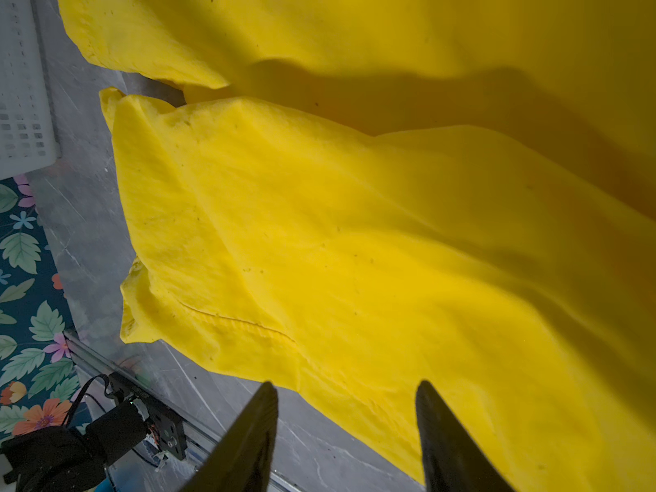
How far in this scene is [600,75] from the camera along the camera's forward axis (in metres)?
0.094

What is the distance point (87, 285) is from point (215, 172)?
1.526 ft

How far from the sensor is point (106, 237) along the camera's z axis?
15.29 inches

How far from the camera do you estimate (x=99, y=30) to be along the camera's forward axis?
0.681 feet

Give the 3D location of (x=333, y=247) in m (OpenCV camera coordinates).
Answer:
(0.004, 0.000, 0.146)

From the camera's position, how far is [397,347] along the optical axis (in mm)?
159

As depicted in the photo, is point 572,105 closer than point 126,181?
Yes

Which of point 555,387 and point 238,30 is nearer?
point 555,387

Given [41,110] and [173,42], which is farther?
[41,110]

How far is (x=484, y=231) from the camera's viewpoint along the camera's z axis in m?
0.107

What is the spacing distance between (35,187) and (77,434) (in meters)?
0.372

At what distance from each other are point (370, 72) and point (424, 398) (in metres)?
0.134

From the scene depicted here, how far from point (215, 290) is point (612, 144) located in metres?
0.235

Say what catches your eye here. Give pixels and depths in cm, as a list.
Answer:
- cloth [357,234]: 13.6 cm

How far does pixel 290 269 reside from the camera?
16.7 centimetres

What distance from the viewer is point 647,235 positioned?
91 mm

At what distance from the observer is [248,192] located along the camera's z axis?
157mm

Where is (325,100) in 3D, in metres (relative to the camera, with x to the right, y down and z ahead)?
(-0.001, -0.075, 0.150)
